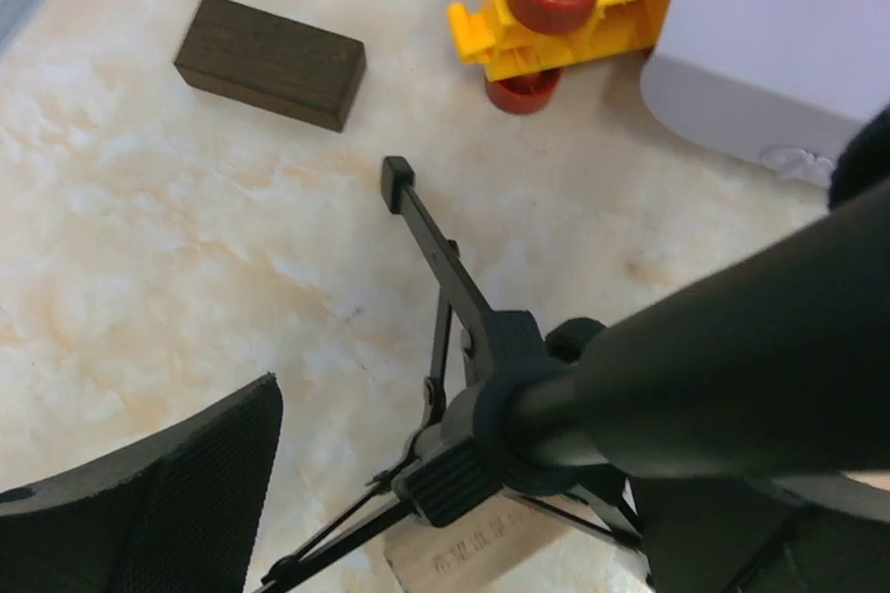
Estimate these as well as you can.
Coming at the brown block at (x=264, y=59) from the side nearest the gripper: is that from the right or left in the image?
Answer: right
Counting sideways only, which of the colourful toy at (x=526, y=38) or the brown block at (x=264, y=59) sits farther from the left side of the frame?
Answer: the colourful toy
